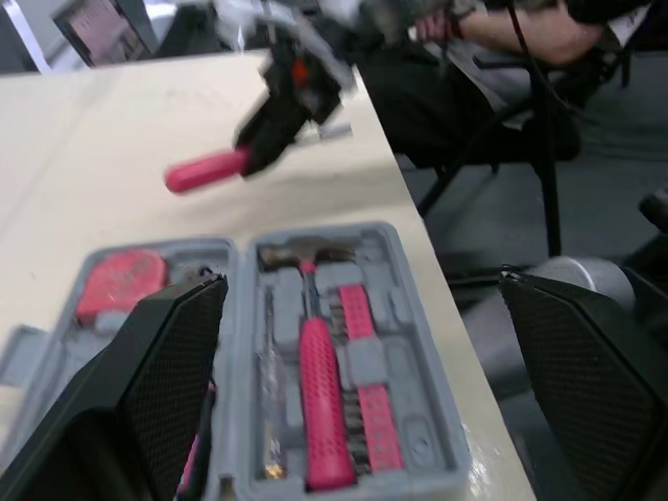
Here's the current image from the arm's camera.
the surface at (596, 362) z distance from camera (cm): 6.7
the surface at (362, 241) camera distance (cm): 32.5
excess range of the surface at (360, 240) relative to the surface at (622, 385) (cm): 26.2
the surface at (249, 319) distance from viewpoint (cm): 27.4
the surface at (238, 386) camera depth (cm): 23.9
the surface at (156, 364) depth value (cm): 6.4
